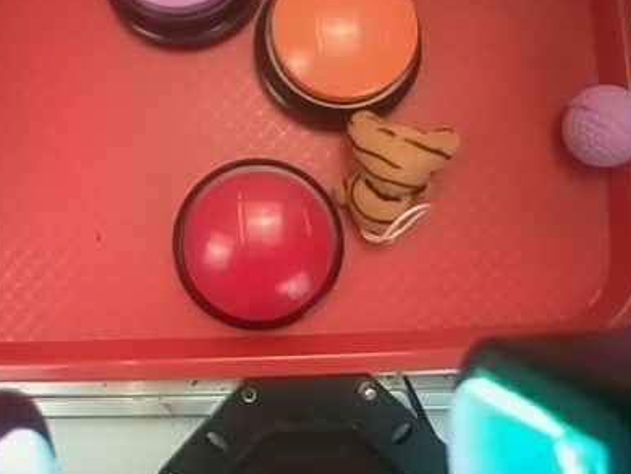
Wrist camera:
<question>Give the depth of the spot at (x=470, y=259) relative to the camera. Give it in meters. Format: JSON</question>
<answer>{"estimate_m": 0.299}</answer>
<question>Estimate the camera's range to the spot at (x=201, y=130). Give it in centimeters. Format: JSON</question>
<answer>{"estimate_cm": 28.4}</answer>
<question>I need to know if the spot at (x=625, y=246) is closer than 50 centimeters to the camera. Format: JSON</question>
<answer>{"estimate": true}</answer>
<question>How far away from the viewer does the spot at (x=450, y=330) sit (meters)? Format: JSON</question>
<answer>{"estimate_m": 0.294}</answer>
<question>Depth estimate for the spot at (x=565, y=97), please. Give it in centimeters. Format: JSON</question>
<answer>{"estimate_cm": 31.2}</answer>
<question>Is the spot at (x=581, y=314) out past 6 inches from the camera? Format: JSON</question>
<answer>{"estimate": true}</answer>
